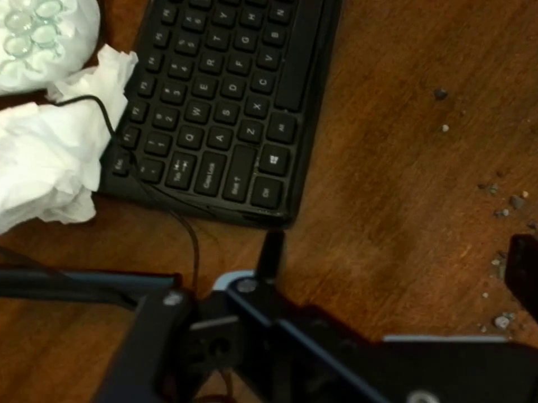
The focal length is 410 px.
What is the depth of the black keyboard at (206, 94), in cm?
28.2
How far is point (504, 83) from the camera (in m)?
0.324
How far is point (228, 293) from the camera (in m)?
0.113
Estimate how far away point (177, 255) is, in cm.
28.6
